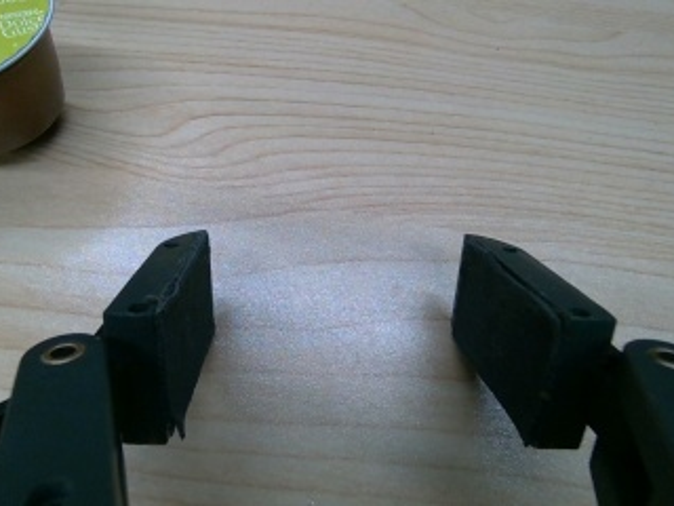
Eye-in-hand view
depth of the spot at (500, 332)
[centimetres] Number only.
8.1
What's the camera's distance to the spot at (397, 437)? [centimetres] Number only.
9.7
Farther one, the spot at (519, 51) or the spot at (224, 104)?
spot at (519, 51)
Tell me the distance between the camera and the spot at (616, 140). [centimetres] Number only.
14.4
